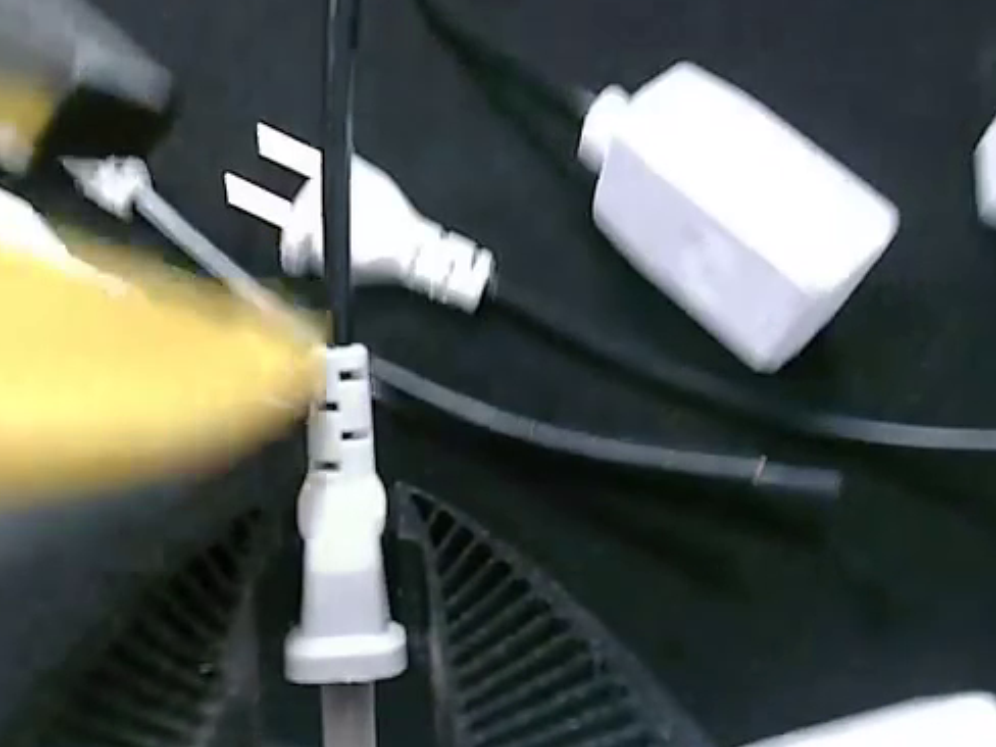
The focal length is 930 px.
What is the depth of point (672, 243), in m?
0.169
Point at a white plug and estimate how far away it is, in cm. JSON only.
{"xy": [754, 229], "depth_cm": 15.4}
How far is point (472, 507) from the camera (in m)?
0.163
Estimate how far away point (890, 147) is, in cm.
19.1
